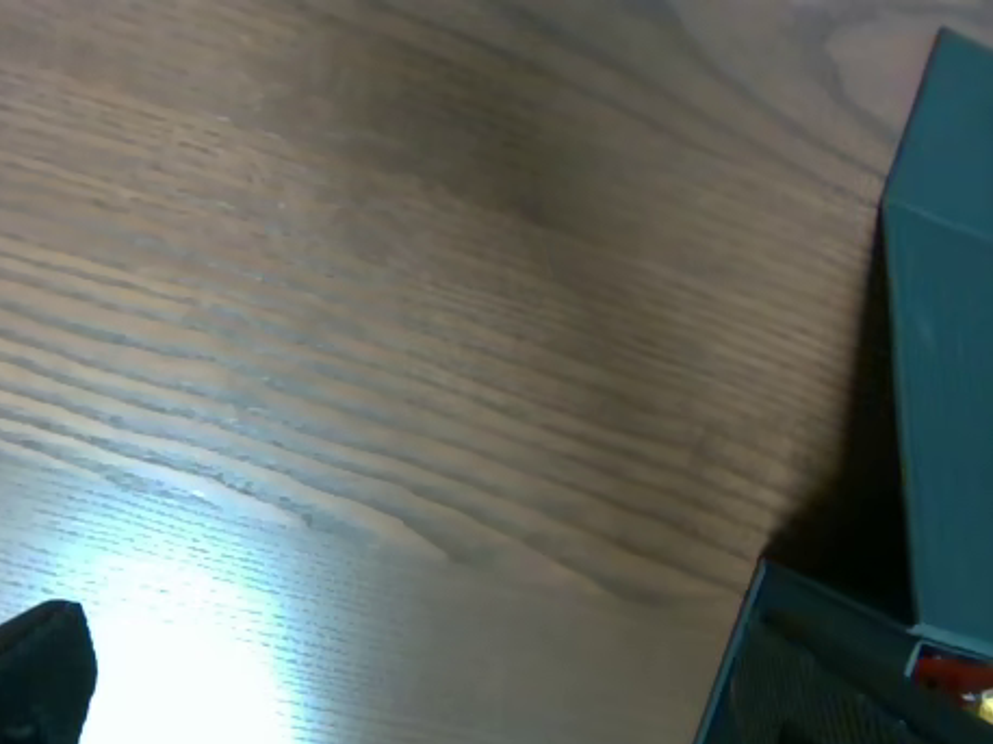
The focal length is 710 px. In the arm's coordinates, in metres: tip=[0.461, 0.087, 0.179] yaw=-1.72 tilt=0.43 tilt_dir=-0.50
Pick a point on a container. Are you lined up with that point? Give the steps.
Container: at (989, 326)
Where the gripper would land: (333, 449)
Gap right in the picture ≈ 0.275 m
Gap up in the picture ≈ 0.053 m
Picture right, in the arm's axes = (cos(yaw), sin(yaw)) = (cos(-1.72), sin(-1.72)) = (-0.149, -0.989)
Picture up, in the arm's axes = (-sin(yaw), cos(yaw)) = (0.989, -0.149)
Move = gap right × picture right + gap up × picture up = 0.275 × (-0.149, -0.989) + 0.053 × (0.989, -0.149) = (0.011, -0.280) m
New position = tip + move = (0.461, 0.087) + (0.011, -0.280) = (0.472, -0.193) m
Length of the move = √(0.011² + (-0.280)²) = 0.280 m
Lined up (within 0.02 m)? 0.280 ≥ 0.02, so no
